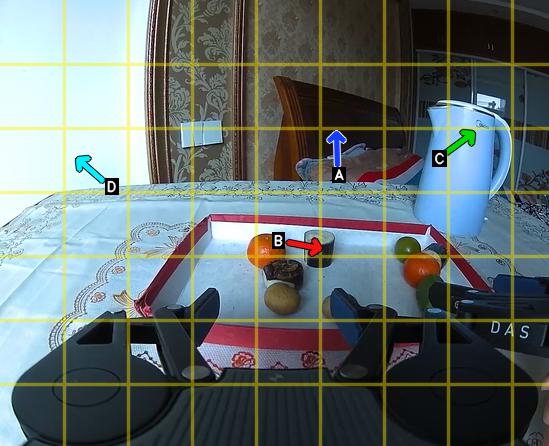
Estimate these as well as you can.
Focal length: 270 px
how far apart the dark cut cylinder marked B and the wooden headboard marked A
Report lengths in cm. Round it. 133
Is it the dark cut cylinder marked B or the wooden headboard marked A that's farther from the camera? wooden headboard
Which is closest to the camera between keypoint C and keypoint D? keypoint C
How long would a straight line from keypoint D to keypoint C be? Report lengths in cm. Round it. 101
